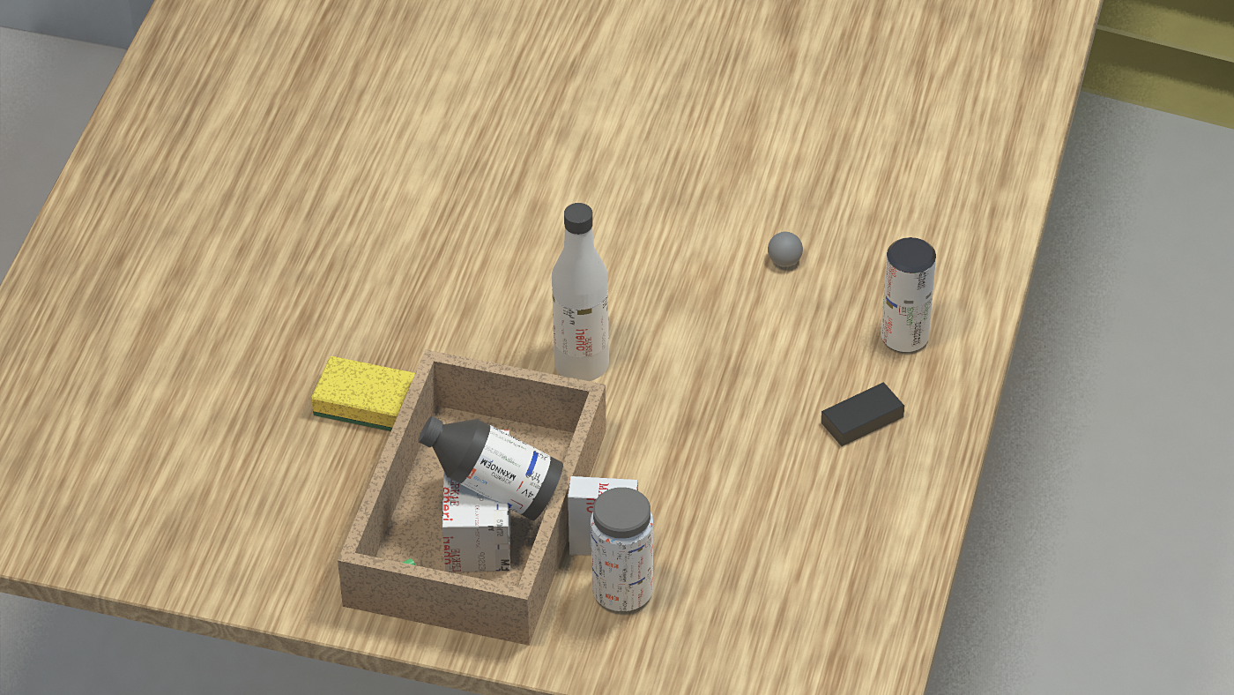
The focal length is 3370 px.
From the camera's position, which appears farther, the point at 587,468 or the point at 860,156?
the point at 860,156

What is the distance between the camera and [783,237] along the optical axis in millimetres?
3773

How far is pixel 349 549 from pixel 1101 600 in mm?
1398

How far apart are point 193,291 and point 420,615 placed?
54.5cm

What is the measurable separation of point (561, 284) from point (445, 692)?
3.165 ft

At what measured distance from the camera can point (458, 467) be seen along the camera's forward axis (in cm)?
343.9

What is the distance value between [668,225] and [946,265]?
31.8 cm

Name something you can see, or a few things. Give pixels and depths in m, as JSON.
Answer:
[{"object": "box", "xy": [862, 414], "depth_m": 3.619}, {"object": "bottle", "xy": [580, 301], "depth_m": 3.586}]

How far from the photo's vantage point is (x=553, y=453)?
3.607 metres

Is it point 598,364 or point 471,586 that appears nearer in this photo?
point 471,586

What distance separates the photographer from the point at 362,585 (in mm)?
3436

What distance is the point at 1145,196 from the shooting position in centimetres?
499.1

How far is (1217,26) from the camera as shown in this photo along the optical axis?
5.037 meters

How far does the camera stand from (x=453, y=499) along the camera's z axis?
11.378 feet

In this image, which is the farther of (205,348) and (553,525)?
(205,348)

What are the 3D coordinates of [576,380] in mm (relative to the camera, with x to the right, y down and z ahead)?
(-43, 35, 3581)

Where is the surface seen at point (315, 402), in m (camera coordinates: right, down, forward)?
(-0.325, 0.059, 3.632)

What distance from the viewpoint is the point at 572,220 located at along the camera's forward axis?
11.561 feet
